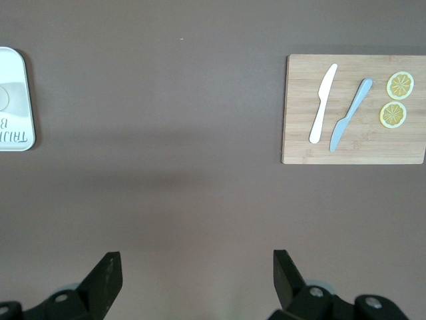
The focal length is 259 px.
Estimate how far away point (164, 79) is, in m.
0.560
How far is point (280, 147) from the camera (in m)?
0.594
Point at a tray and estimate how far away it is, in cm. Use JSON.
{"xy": [13, 100], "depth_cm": 56.3}
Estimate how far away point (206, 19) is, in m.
0.537
